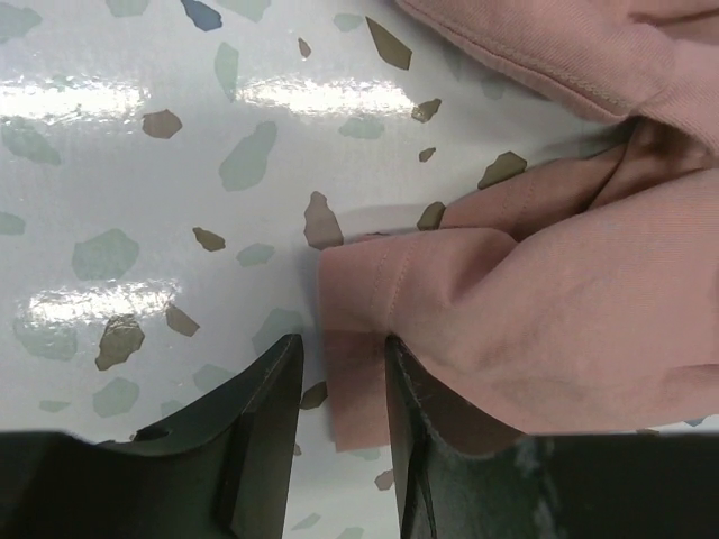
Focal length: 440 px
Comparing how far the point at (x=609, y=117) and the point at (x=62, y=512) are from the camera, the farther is the point at (x=609, y=117).
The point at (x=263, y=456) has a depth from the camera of 8.7 centimeters.
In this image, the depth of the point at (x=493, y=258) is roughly 13.5 centimeters.
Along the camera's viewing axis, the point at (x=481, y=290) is 12.7 centimeters out.
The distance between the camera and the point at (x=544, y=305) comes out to 12.9 centimeters.
